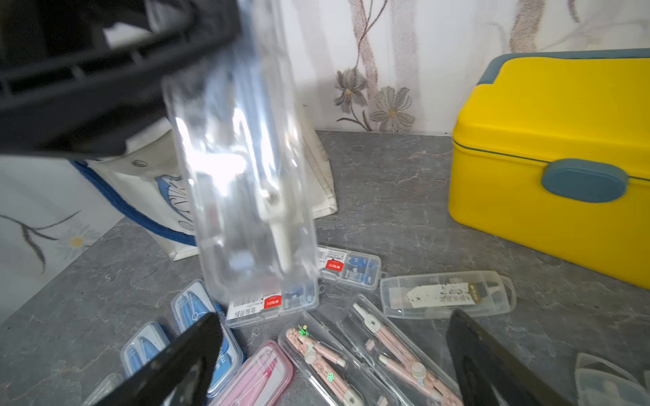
Figure out the three-component gripper-frame offset to the yellow box at (554, 123). Report lengths in cm. Reply in plain English.
Travel 19cm to the right, 5cm up and 13cm forward.
